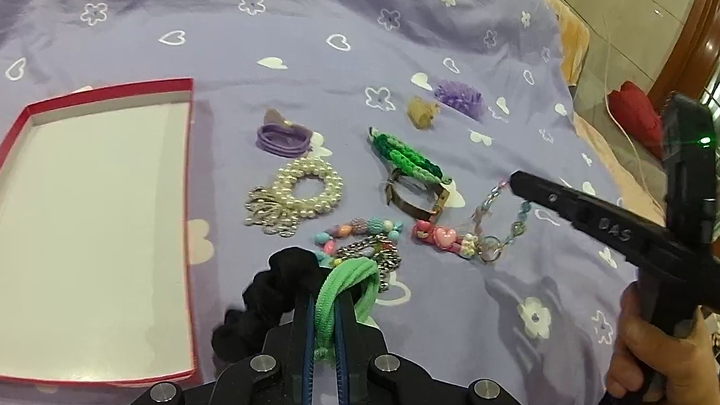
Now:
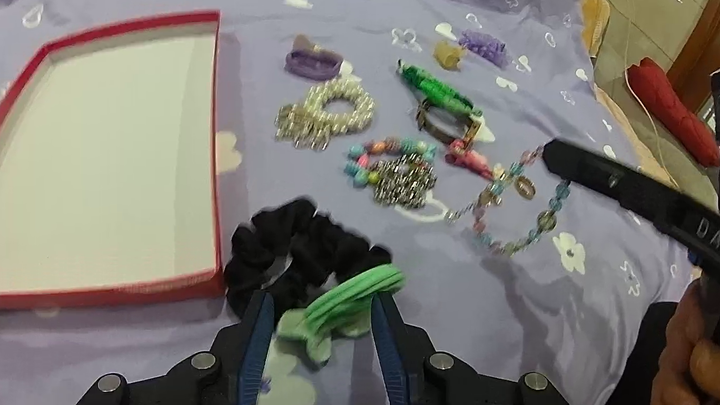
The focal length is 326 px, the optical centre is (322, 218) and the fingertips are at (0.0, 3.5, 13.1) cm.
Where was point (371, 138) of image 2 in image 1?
[337, 222]
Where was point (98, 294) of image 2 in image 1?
[90, 383]
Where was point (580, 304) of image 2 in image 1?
[543, 366]
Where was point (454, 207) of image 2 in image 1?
[417, 288]
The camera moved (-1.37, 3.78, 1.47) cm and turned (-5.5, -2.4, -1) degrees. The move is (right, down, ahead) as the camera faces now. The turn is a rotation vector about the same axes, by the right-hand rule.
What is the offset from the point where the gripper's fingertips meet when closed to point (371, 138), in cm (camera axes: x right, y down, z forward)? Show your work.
Same point in image 1: (337, 222)
Lens distortion: small
Without the rotation = (337, 222) rotated by (5.5, 2.4, 1) degrees = (351, 191)
Parallax in y = 191 - 138 = 53 px
Pixels from centre = 191 - 218 = -27 px
Depth = (focal length * move down - pixels from centre * move ahead) / parallax = (326 * 3.78 - (-27) * 1.47) / 53 = (1232.28 - (-39.69)) / 53 = 1271.97 / 53 = 24.0 cm
Right of the camera = (x - centre x) * depth / focal length = (371 - 322) * 24.0 / 326 = 3.6 cm
Down from the camera = (y - centre y) * depth / focal length = (138 - 218) * 24.0 / 326 = -5.9 cm
Offset = (right, down, depth) - fingertips = (3.6, -5.9, 24.0) - (0.0, 3.5, 13.1) = (3.6, -9.4, 10.9) cm
Between the fingers? no
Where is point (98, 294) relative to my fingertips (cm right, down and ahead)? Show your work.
Same point in image 1: (90, 383)
Lens distortion: too large to triangulate
Depth by eye ~ 11.8 cm
Right of the camera ~ -10.0 cm
Down from the camera ~ 3.4 cm
Offset = (right, down, depth) - fingertips = (-10.0, 3.4, 11.8) - (0.0, 3.5, 13.1) = (-10.0, -0.1, -1.3) cm
Between the fingers? no
